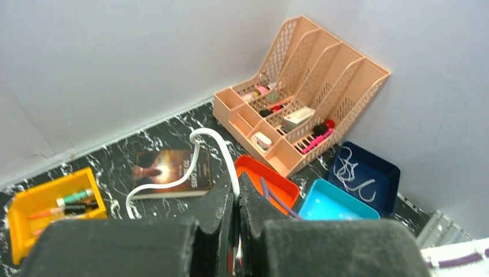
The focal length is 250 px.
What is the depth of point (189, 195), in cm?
64.1
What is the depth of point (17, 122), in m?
0.536
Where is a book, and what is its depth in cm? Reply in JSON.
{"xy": [160, 167], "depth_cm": 67.3}
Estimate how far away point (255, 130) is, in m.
0.735
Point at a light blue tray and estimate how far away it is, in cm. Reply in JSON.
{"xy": [330, 205], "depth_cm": 69.0}
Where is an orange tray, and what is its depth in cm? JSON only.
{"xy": [284, 188], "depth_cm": 68.2}
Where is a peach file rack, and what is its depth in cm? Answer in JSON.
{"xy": [321, 73], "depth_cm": 77.4}
